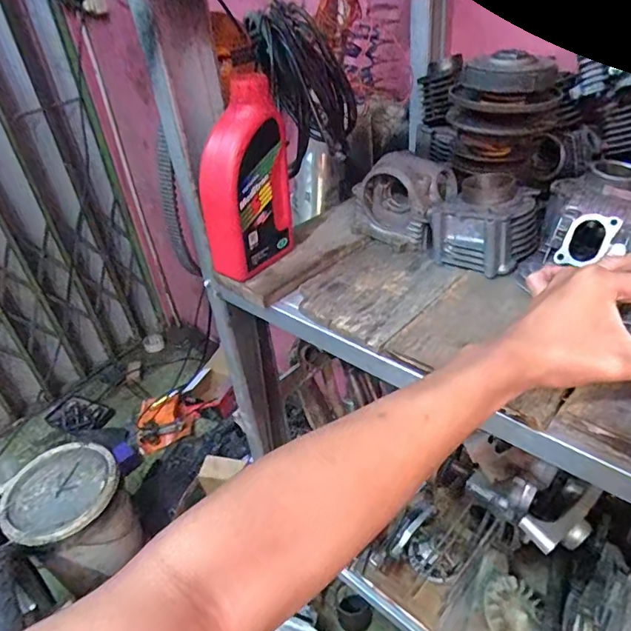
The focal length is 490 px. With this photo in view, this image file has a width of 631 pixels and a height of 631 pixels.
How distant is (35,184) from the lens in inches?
59.56

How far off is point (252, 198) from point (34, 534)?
111.4 cm

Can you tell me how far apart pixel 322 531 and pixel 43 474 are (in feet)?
4.395

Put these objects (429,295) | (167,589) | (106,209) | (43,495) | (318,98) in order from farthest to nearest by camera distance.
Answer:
1. (106,209)
2. (43,495)
3. (318,98)
4. (429,295)
5. (167,589)

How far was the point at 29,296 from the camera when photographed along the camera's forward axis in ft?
5.757

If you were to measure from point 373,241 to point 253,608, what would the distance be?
520 millimetres

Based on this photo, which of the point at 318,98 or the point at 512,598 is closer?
the point at 318,98

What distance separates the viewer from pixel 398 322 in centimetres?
55.0

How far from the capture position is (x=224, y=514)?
0.892ft

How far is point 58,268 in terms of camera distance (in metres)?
1.763

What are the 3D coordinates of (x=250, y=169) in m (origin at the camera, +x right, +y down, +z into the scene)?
(-0.073, -0.164, 0.557)

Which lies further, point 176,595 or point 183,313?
point 183,313

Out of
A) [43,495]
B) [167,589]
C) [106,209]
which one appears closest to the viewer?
[167,589]

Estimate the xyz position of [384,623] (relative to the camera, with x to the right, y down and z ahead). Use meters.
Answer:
(0.173, 0.778, 1.248)

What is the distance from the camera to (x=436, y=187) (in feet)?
2.120

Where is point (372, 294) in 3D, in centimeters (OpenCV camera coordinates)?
(7.0, -2.6, 60.2)

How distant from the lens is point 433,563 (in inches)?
34.03

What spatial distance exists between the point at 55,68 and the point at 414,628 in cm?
168.4

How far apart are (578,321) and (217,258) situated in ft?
1.356

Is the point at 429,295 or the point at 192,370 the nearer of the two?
the point at 429,295

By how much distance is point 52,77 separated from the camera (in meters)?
1.413

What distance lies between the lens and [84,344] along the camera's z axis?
2.063 metres

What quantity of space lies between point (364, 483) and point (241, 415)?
588 millimetres
